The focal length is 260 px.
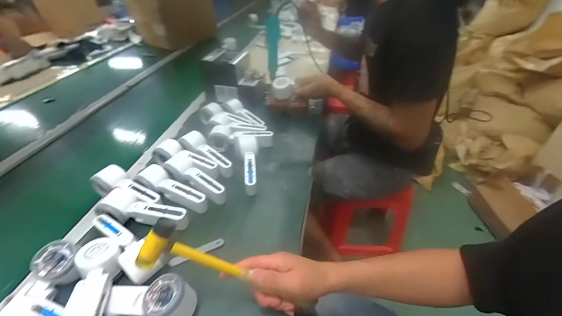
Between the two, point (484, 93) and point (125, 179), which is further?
point (484, 93)

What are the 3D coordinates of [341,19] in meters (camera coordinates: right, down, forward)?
(0.490, -1.128, 2.089)

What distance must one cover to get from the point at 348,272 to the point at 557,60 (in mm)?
1632

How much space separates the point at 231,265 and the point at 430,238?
134.9cm

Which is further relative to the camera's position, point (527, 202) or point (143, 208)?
point (527, 202)

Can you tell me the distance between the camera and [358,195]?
85.3cm

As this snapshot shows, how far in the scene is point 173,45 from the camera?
4.771 feet

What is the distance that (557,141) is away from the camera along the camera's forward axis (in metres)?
1.186

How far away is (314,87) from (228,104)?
10.58 inches

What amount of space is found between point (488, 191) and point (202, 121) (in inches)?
58.80

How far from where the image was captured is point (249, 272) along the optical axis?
35.2 cm

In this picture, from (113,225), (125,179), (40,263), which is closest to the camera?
(40,263)

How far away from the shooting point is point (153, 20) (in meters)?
1.334

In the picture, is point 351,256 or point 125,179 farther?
point 351,256

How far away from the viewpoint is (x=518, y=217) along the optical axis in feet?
4.384

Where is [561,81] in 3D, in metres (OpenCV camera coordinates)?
(1.472, -0.400, 1.348)

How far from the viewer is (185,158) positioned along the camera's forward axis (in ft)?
1.962

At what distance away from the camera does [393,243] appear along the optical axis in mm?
1152

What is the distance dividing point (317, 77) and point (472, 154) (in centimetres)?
130.5

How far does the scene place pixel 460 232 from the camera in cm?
132.9

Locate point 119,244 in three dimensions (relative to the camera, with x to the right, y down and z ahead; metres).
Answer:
(-0.270, 0.145, 0.430)

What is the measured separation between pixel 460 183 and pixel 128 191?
180.9 cm

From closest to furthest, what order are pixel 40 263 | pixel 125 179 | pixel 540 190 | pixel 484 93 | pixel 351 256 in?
pixel 40 263
pixel 125 179
pixel 351 256
pixel 540 190
pixel 484 93
